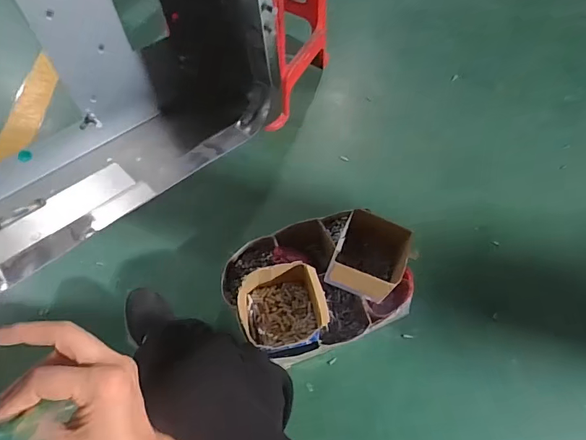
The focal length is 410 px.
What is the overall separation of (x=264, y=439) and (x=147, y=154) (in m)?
0.31

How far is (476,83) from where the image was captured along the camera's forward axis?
1.27 metres

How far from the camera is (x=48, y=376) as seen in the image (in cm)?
26.4

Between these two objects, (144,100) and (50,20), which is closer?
(50,20)

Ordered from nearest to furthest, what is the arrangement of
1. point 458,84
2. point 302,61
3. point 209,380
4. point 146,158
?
point 146,158, point 209,380, point 302,61, point 458,84

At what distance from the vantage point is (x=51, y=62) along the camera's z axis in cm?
36.1

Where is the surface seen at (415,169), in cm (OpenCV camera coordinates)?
(43.0, -17.6, 143.9)

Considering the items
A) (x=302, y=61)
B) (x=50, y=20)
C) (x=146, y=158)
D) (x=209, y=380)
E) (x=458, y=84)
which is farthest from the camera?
(x=458, y=84)

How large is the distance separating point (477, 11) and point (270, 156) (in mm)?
802

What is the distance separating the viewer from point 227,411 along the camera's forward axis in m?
0.44

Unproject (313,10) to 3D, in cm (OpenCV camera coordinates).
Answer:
(6.1, -61.1, 120.0)

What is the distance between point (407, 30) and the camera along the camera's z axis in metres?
1.52

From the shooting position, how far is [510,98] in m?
1.17

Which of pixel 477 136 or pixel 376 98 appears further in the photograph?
pixel 376 98

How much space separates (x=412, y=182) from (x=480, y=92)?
0.36 metres

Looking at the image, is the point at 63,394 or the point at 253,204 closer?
the point at 63,394

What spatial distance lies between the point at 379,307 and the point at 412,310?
1153 mm

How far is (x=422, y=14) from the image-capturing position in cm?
145.8

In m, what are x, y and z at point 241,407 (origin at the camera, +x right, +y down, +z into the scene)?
(-0.054, 0.198, 0.433)

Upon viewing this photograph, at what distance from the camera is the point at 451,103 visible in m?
1.35

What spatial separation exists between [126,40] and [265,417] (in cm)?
39.6

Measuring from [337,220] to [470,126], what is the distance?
0.63m

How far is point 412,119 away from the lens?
1474 millimetres
